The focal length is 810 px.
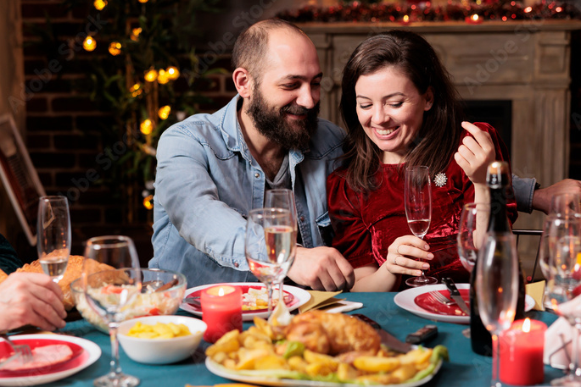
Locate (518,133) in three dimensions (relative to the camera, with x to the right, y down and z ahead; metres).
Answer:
(1.26, -0.33, 4.52)

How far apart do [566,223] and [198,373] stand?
643mm

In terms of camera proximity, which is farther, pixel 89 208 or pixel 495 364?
pixel 89 208

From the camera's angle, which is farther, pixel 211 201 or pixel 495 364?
pixel 211 201

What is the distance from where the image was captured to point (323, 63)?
14.8 ft

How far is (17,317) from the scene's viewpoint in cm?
137

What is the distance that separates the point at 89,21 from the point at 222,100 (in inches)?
34.8

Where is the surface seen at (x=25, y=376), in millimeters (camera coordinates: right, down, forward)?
(-402, 278, 1226)

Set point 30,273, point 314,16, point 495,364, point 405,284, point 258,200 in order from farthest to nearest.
1. point 314,16
2. point 258,200
3. point 405,284
4. point 30,273
5. point 495,364

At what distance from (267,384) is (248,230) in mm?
293

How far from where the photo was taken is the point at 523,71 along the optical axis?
448cm

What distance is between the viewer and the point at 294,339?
49.2 inches

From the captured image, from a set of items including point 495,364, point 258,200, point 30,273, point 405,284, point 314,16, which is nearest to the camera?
point 495,364

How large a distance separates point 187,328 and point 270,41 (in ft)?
3.83

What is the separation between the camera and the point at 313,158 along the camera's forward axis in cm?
239

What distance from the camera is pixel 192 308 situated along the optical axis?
1.56 m

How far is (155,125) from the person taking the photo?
4.33 m

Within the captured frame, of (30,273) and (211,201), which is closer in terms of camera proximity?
(30,273)

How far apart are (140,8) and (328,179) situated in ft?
7.52

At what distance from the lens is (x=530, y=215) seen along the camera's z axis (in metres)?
4.45

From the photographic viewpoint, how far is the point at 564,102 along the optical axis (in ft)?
14.7

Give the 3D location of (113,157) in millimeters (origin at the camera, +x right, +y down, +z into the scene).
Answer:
(-993, -204, 4543)

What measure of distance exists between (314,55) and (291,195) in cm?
91
